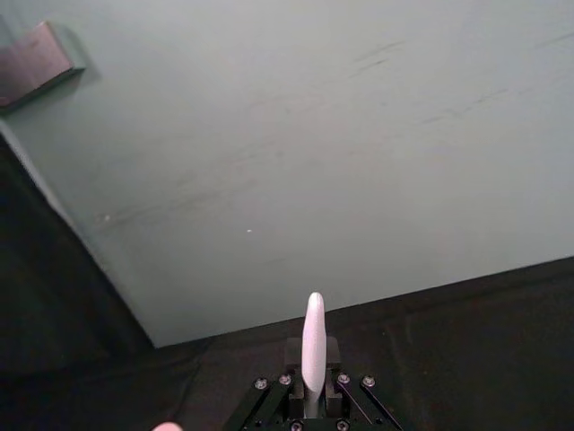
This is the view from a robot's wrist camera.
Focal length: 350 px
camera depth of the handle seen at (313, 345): 14.1cm
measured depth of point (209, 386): 43.5cm
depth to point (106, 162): 78.2cm
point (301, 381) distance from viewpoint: 13.6cm
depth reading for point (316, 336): 14.4cm
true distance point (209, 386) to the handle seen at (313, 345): 35.1cm
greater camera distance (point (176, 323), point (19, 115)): point (176, 323)
